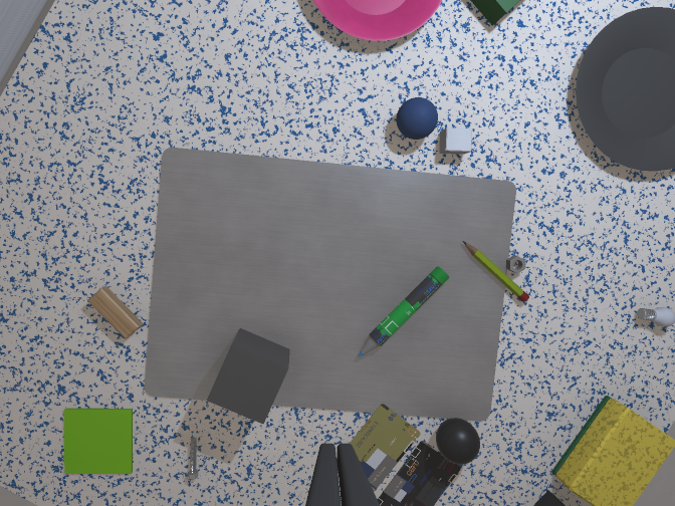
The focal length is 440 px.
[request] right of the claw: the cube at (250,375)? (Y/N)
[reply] N.
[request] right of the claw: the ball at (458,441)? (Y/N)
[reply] Y.
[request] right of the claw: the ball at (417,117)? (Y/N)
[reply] Y.
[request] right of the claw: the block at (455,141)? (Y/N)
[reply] Y.
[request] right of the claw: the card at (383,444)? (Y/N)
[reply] Y.
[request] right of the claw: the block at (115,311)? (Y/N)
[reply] N.
